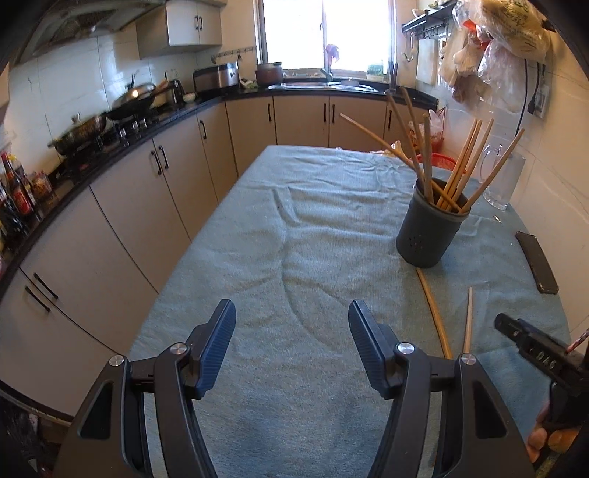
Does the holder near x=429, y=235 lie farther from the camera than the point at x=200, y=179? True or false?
False
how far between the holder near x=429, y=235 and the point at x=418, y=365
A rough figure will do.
That's roughly 0.22 metres.
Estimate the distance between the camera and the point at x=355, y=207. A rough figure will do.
Somewhere near 0.38 metres.
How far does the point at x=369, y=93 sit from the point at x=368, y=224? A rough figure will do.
I'd say 1.24 metres.
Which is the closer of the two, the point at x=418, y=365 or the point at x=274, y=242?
Pretty sure it's the point at x=418, y=365.
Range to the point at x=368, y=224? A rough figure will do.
0.34 metres from the camera.
